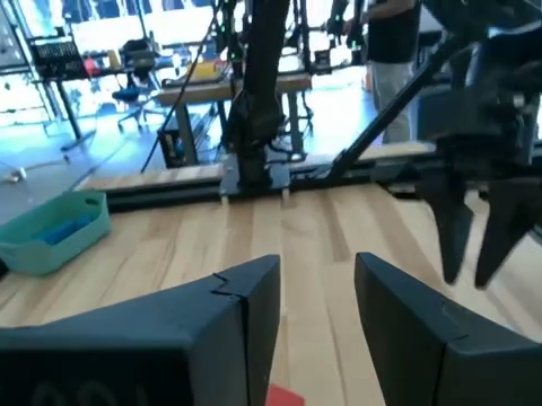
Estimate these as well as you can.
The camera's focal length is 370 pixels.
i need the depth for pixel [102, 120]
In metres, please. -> 4.305 metres.
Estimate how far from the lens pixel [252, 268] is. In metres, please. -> 0.093 metres.
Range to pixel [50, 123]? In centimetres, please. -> 426.3 centimetres.
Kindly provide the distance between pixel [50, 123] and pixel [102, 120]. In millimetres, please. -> 579 millimetres.
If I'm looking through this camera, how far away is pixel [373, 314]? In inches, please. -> 3.4 inches.
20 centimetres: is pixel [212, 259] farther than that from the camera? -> Yes.
